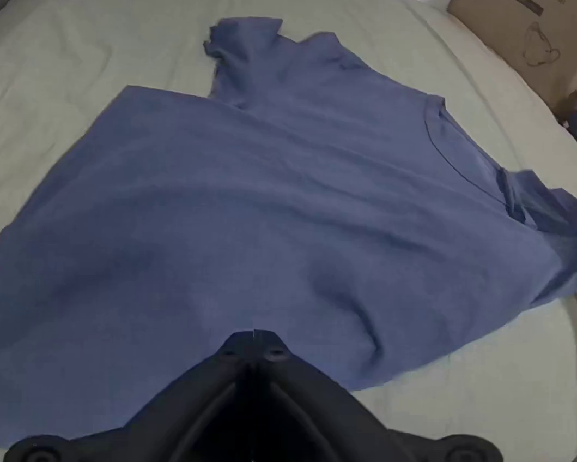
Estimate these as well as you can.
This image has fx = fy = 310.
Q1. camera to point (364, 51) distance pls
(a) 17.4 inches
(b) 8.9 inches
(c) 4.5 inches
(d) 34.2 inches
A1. a

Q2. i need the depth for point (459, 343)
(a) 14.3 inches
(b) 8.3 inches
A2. b

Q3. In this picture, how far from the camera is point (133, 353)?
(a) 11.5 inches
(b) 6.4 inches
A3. b

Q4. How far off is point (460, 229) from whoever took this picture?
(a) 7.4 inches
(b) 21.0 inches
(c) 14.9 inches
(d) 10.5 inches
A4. d

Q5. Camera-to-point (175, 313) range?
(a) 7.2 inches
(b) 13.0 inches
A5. a

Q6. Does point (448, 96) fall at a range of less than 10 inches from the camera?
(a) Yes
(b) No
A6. b

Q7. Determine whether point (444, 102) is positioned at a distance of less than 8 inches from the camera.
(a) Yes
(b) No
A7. b

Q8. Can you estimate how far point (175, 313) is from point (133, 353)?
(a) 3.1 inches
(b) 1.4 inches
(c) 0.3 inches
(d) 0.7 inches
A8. b

